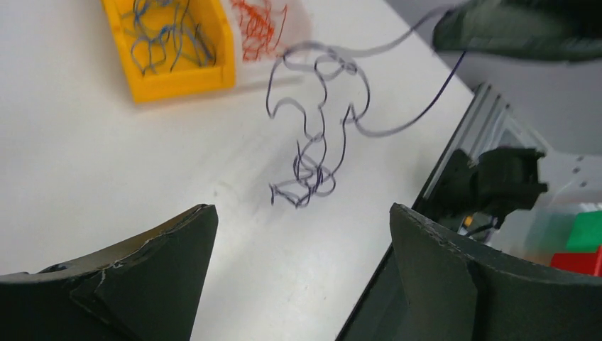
<question>How far do the fingertips need to slide left or right to match up with the yellow bin located at <191, 78> (inches)? Return JSON. Count right as positive.</question>
<answer>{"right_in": -5.3}</answer>
<question>what depth is the yellow bin located at <191, 78> at
Answer in inches. Return JSON.</question>
<answer>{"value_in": 14.2}</answer>
